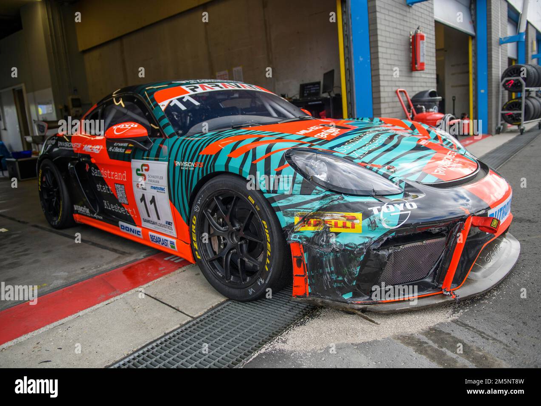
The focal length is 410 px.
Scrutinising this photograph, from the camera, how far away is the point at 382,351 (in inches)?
69.1

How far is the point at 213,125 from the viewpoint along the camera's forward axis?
9.26 ft

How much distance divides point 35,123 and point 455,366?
10398mm

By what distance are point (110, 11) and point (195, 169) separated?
12.7 metres

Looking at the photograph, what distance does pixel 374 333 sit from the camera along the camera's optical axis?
1910 millimetres

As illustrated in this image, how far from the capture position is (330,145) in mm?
2331

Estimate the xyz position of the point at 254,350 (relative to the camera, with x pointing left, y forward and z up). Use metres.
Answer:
(0.07, 1.88, -0.68)

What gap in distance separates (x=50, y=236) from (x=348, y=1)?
194 inches

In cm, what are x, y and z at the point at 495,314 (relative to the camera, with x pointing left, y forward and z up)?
(-109, 197, -54)

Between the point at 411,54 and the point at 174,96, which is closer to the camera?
the point at 174,96

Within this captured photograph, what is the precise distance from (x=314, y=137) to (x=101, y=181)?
1.89 m

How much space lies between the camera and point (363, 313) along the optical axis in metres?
2.09

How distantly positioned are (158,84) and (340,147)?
5.43 ft

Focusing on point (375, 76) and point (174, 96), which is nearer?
point (174, 96)

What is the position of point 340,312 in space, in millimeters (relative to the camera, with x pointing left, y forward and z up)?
(-365, 2146, -574)

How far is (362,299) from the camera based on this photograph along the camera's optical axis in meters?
1.87

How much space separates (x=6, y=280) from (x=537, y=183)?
534cm

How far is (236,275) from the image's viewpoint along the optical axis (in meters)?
2.39

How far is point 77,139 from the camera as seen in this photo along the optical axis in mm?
3665

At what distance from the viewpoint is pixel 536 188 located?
14.6 feet

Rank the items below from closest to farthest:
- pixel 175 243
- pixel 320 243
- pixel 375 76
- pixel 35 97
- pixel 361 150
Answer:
pixel 320 243 < pixel 361 150 < pixel 175 243 < pixel 375 76 < pixel 35 97

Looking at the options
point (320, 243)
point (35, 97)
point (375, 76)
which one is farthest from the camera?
point (35, 97)
